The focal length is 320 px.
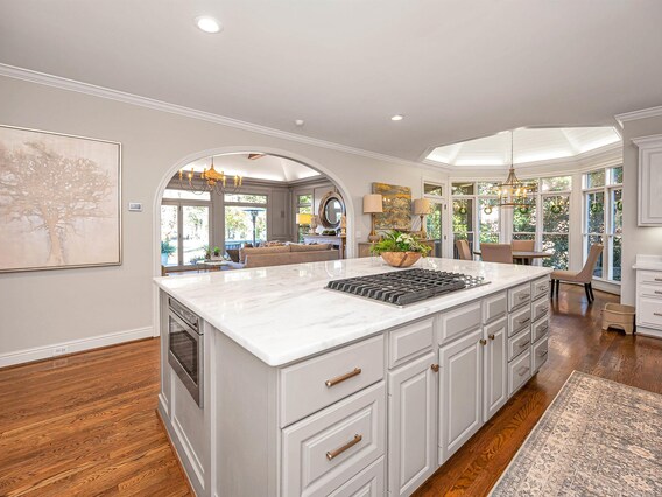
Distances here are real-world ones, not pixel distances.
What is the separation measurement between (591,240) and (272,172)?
832cm

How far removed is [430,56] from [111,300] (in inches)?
158

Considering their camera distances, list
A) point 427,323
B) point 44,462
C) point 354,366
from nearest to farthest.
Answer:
point 354,366 < point 427,323 < point 44,462

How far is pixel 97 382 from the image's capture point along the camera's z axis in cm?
278

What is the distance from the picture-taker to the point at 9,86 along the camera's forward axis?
122 inches

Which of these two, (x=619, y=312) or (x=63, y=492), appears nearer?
(x=63, y=492)

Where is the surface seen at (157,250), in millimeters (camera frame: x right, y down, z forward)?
(-2036, 21, 3928)

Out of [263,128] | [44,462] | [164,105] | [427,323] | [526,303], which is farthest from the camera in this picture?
[263,128]

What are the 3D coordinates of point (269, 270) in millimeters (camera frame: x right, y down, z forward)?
(-481, 172, 2603)

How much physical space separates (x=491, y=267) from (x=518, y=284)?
0.54 metres

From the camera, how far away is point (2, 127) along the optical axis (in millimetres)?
3032

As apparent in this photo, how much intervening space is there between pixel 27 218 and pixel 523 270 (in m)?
4.43

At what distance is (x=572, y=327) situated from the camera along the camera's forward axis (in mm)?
4004

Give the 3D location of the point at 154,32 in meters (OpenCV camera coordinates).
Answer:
(-1.31, -1.62, 2.49)

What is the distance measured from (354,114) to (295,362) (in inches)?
151

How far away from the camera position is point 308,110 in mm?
4044

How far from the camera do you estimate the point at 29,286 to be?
3212 mm

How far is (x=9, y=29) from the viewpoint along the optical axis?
2.50m

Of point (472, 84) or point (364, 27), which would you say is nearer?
point (364, 27)

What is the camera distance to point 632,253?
13.1 feet

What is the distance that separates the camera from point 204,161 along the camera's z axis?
873 cm

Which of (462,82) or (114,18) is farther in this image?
(462,82)

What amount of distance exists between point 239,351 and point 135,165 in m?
3.41
